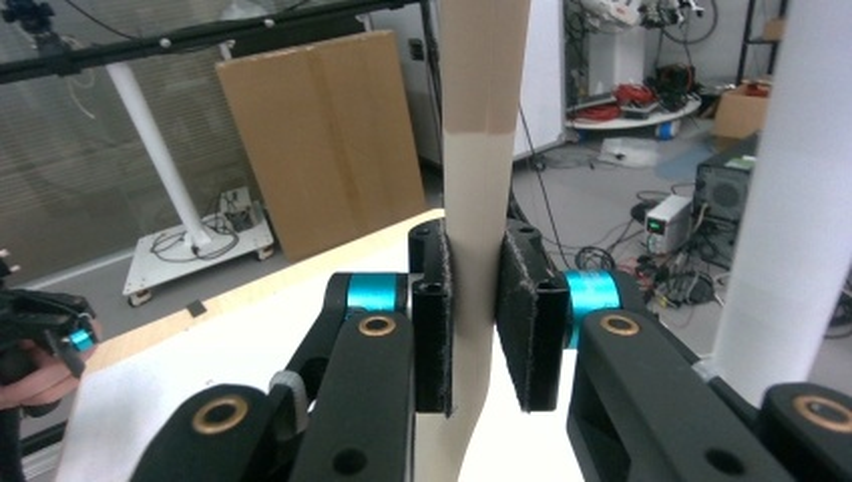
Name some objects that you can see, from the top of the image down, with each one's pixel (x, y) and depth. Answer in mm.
- brown cardboard box: [774, 29]; 2279 mm
- white pole: [481, 41]; 92 mm
- white pole: [617, 59]; 2671 mm
- whiteboard: [543, 87]; 2418 mm
- white pole: [129, 91]; 1757 mm
- brown cardboard box: [738, 115]; 2137 mm
- white wheeled base: [668, 121]; 2534 mm
- brown cardboard box: [324, 127]; 1874 mm
- white power supply box: [668, 223]; 1523 mm
- white pole: [792, 262]; 86 mm
- white wheeled base: [147, 272]; 1999 mm

